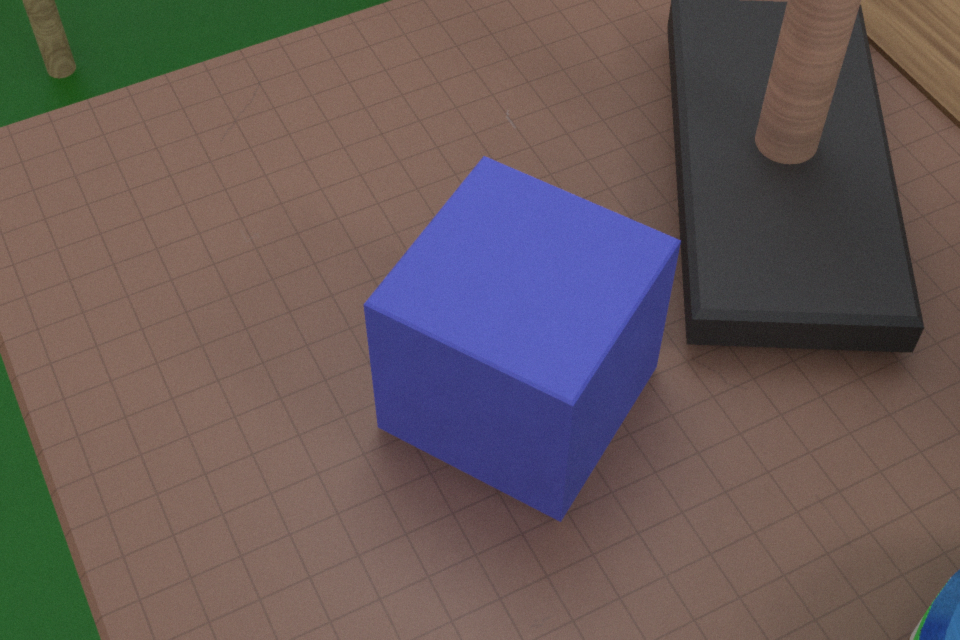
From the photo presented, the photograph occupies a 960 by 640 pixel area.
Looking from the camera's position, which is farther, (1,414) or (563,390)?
(1,414)

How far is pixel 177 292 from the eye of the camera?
35.6cm

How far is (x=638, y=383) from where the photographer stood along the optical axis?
1.073ft

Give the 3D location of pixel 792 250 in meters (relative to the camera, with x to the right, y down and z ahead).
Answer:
(0.082, -0.018, 0.342)

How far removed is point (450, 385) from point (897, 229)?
13.4cm

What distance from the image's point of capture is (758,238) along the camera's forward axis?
13.57 inches

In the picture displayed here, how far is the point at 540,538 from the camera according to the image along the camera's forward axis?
1.022 feet

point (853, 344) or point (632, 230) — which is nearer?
point (632, 230)

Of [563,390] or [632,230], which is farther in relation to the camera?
[632,230]

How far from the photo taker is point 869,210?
0.351m

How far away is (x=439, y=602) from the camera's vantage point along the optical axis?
30.2cm

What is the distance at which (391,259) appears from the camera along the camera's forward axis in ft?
1.190

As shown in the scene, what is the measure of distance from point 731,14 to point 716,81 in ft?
0.100

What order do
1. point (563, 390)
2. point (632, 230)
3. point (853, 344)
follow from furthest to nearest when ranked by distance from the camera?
point (853, 344) > point (632, 230) > point (563, 390)

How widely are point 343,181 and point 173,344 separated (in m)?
0.071

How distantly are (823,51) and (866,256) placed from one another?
5.4 cm

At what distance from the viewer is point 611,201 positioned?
1.232ft

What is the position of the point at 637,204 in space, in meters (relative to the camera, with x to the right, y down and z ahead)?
(0.045, -0.033, 0.375)

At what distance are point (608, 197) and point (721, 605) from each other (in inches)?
5.01

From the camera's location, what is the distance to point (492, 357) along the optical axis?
27.9 cm

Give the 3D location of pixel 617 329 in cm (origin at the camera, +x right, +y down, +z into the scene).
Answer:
(3.0, 0.2, 28.3)

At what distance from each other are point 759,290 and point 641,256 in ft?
0.173

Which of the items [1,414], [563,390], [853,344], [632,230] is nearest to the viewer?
[563,390]
